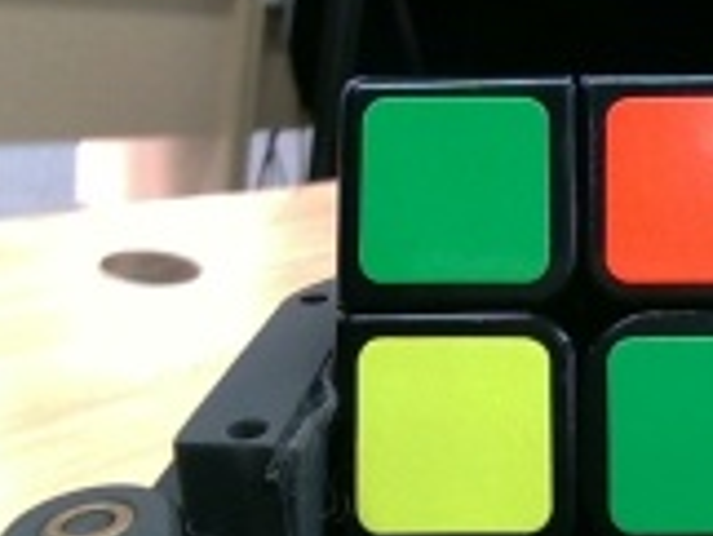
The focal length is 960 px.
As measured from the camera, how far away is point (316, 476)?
0.268 ft

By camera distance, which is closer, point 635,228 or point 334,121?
point 635,228

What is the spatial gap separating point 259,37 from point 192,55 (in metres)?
0.149

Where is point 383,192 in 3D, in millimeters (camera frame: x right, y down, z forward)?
(3, -7, 87)

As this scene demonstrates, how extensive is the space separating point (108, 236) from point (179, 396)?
0.179 meters

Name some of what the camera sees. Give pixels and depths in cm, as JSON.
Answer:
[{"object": "cube", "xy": [706, 440], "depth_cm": 7.7}]

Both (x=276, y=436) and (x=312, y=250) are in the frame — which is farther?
(x=312, y=250)

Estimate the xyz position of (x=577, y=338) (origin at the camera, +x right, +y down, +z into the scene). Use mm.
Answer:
(19, 6, 82)

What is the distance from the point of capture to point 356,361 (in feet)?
0.282

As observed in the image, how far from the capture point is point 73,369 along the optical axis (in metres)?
0.420

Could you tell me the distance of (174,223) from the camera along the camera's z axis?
0.590m

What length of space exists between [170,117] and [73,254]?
1456 mm

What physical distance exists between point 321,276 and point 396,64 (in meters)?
1.104

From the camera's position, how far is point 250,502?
0.077 meters

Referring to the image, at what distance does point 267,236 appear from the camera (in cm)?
59.0

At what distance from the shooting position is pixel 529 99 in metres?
0.085

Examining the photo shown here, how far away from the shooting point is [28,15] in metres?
1.717

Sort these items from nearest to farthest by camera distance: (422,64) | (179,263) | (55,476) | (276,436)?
(276,436) < (55,476) < (179,263) < (422,64)
